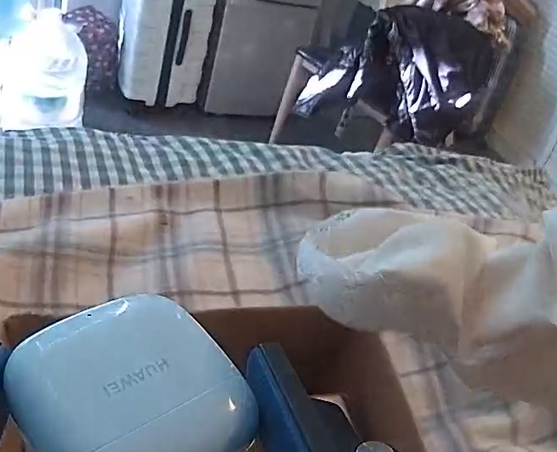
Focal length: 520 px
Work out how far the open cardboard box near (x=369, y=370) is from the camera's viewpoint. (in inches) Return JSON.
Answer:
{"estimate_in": 12.3}
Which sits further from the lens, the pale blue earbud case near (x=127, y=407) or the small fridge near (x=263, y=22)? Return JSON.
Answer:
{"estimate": "small fridge"}
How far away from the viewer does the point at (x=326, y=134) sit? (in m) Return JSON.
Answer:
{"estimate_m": 1.977}
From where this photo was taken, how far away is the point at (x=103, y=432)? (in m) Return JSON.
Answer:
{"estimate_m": 0.088}
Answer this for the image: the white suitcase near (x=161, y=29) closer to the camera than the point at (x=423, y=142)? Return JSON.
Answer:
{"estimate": false}
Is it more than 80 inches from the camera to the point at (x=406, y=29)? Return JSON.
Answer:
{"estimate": false}
